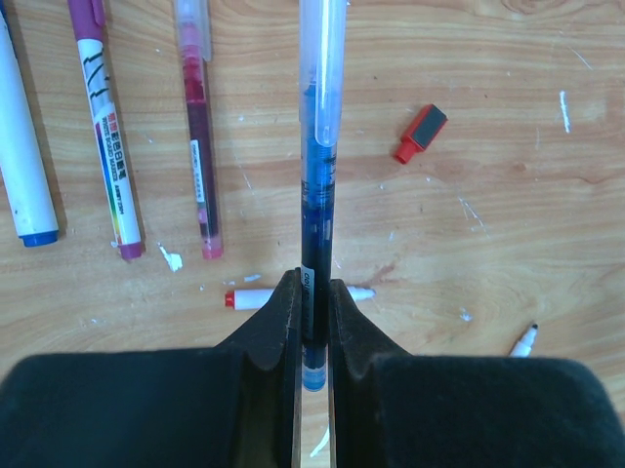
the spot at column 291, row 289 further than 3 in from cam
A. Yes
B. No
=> A.
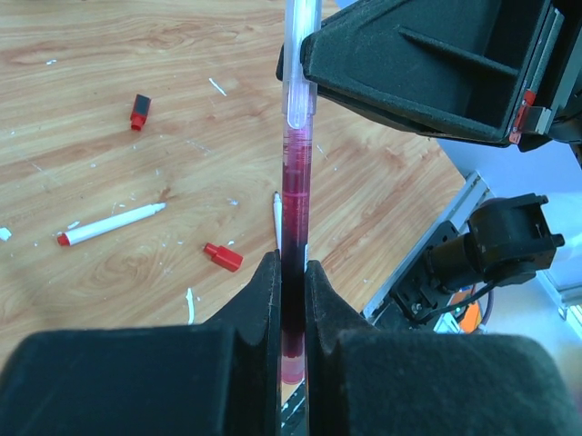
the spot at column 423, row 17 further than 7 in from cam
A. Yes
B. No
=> B.
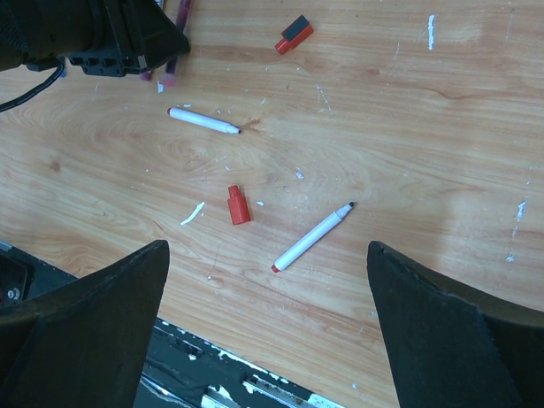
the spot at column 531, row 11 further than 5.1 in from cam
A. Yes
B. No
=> A.
